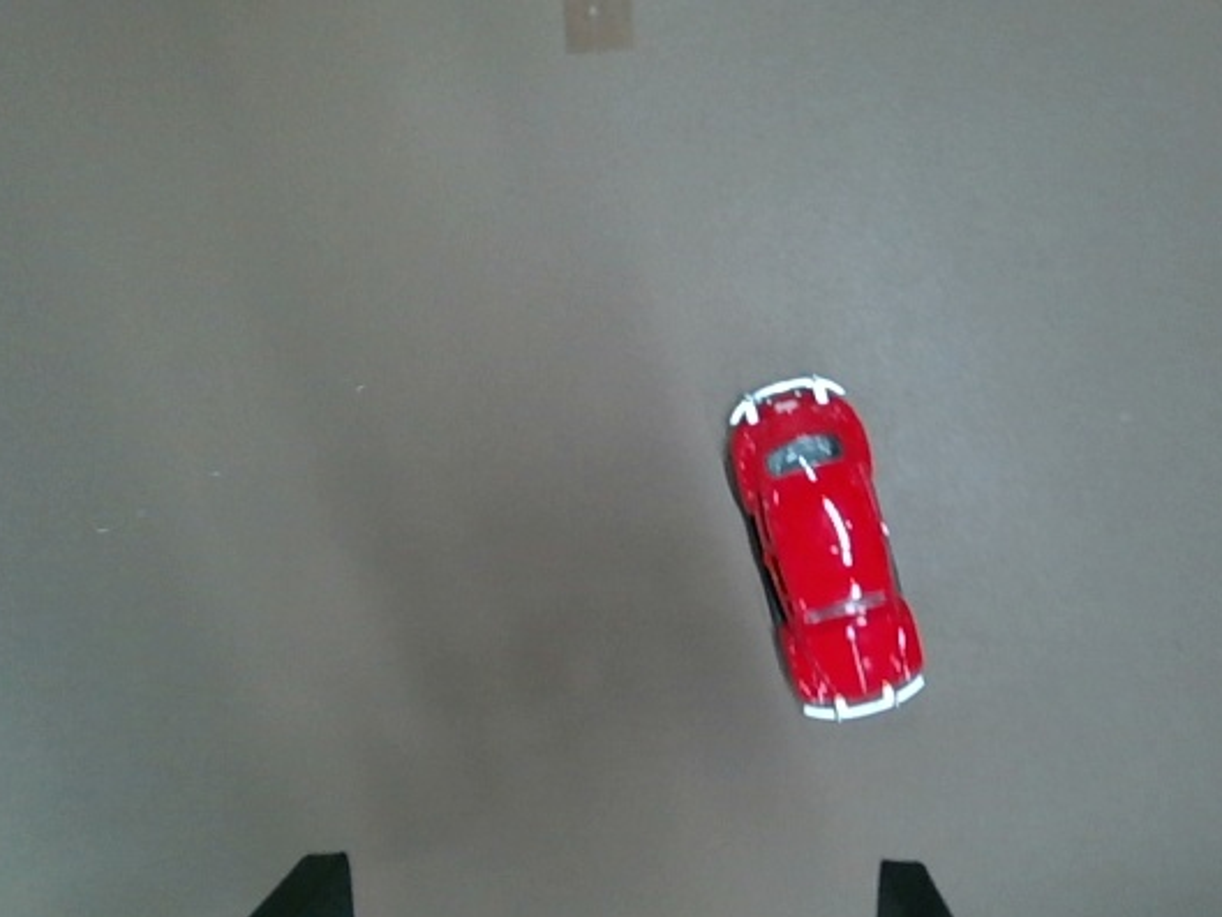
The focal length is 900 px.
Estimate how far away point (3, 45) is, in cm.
30.5
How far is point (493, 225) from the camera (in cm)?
30.5
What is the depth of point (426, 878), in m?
0.337
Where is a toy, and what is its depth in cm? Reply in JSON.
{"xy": [798, 440], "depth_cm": 28.2}
